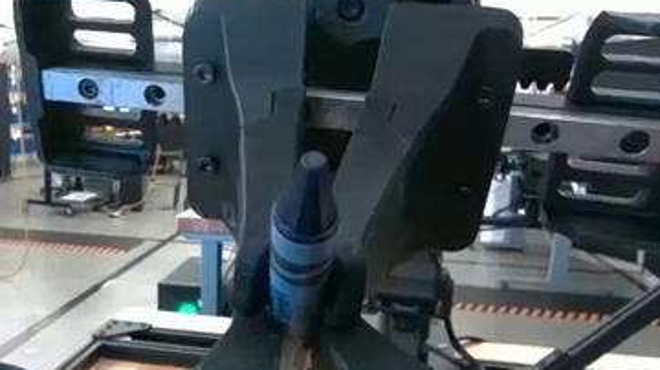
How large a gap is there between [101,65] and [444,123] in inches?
3.90

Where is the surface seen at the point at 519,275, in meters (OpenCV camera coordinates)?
(1.283, 0.637, 4.314)

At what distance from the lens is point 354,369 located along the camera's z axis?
0.075 m

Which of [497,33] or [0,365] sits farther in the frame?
[0,365]

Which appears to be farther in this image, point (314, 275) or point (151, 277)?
point (151, 277)

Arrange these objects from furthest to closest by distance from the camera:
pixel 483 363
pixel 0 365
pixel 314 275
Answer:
pixel 483 363, pixel 0 365, pixel 314 275

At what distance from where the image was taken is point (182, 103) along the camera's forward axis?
160 millimetres

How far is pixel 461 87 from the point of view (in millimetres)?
132

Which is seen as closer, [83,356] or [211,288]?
[83,356]

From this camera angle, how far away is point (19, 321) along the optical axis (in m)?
2.988

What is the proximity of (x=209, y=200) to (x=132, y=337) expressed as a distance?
0.635 meters

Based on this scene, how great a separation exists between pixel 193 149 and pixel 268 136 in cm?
4.4

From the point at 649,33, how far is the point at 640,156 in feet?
0.093

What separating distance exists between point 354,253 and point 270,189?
2.0 centimetres

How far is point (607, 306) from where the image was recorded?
12.394 ft

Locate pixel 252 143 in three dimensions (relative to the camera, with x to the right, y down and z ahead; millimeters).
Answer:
(-15, -8, 112)

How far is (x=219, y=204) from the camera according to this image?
0.512 feet

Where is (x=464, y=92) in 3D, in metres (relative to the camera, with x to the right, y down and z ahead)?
(0.028, -0.019, 0.135)

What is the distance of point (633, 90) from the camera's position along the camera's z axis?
16.6 cm

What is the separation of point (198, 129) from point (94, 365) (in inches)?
24.23

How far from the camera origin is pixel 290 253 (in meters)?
0.083

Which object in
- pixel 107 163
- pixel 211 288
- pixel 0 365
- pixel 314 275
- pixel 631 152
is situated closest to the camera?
pixel 314 275

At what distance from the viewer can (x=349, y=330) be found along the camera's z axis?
8.9cm
